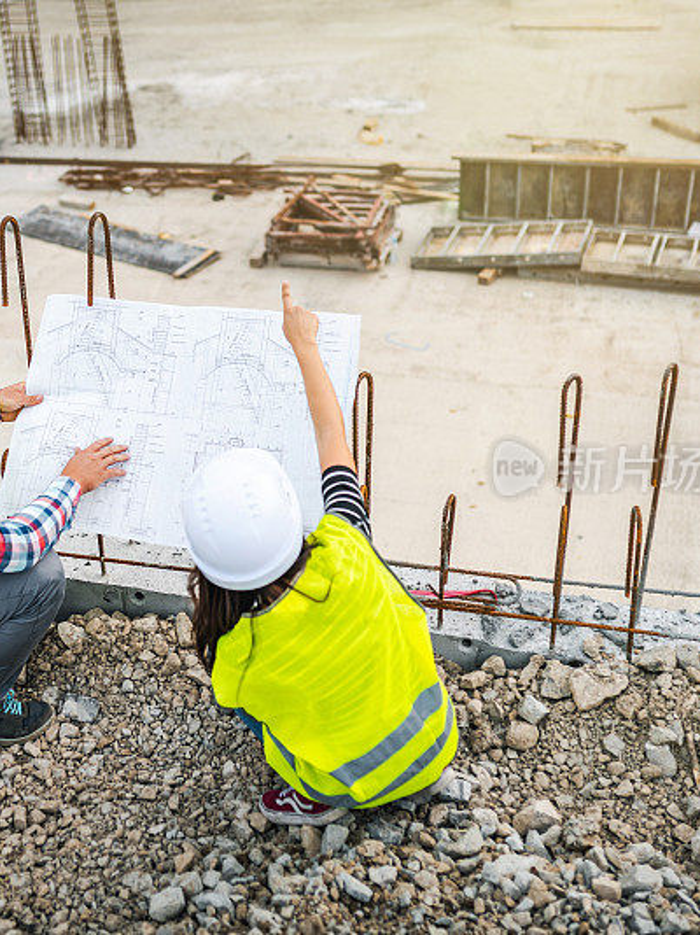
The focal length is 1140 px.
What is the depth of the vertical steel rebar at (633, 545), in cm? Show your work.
Edges: (638, 505), (630, 598)
Real size ≈ 30.0 cm
Apparent size = √((638 − 630)² + (598 − 505)²) = 93 px
Distance = focal length × real size / apparent size = 1140 × 30.0 / 93 = 367.7 cm
